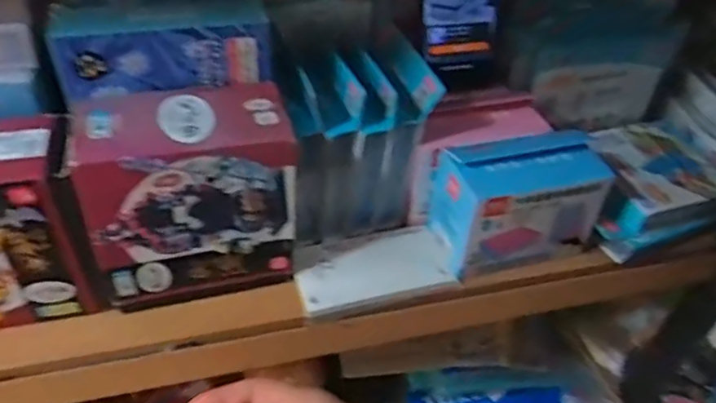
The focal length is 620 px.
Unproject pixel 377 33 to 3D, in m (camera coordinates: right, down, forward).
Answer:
(0.018, -0.150, 0.548)

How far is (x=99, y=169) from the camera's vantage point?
1.267ft

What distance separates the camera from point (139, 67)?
0.42m

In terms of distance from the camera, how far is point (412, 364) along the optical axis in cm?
70.9

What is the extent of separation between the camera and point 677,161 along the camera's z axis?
594 millimetres

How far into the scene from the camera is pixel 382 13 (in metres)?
0.54

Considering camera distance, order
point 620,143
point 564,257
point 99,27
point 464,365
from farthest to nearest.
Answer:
point 464,365 → point 620,143 → point 564,257 → point 99,27

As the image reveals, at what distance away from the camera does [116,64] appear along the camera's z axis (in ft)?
1.36

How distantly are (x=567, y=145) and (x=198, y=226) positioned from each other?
30.7 cm

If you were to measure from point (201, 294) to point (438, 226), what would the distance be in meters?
0.21

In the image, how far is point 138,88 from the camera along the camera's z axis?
16.94 inches

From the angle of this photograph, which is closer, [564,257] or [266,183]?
[266,183]

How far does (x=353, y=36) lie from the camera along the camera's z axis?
535 millimetres

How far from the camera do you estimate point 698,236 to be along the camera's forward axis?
0.57 m

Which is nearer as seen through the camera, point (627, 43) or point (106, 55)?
point (106, 55)

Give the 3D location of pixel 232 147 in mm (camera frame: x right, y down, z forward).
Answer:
(-81, -35, 397)

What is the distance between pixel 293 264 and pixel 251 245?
5.1cm

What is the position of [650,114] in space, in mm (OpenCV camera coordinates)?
(308, -92, 649)

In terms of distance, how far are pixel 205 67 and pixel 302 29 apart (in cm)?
12.3

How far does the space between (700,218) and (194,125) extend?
1.503 feet

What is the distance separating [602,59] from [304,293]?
37.7 cm

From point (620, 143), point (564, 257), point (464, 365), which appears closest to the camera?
point (564, 257)

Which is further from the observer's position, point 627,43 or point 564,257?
point 627,43
